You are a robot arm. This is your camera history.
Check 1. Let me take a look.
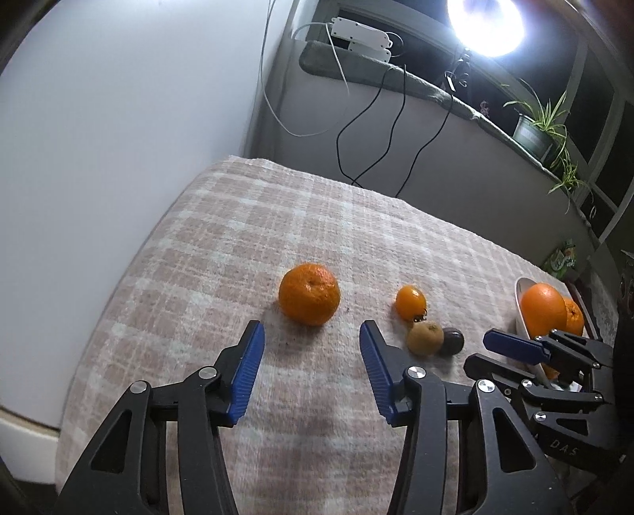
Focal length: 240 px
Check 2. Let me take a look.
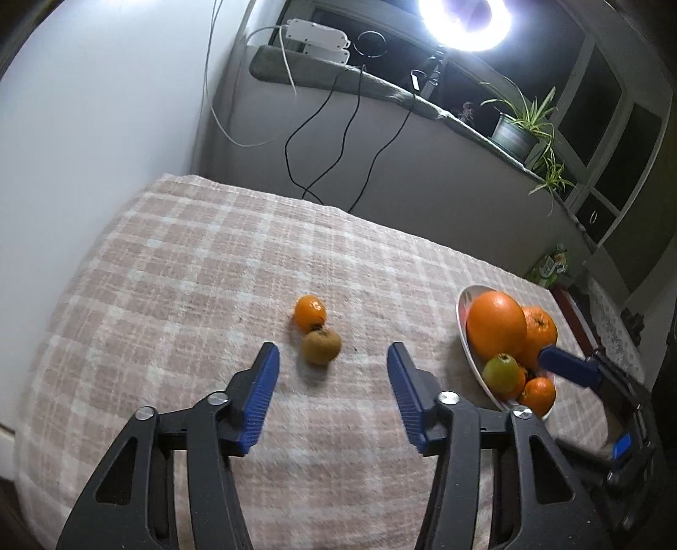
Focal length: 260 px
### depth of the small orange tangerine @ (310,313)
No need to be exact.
19 centimetres

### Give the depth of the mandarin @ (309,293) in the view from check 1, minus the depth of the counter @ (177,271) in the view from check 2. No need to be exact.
-5 centimetres

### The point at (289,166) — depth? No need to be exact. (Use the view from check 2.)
53 centimetres

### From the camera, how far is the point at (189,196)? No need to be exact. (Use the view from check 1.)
21 centimetres

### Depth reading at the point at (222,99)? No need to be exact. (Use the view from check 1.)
25 centimetres

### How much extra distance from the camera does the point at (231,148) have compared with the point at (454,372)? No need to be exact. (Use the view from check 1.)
20 centimetres

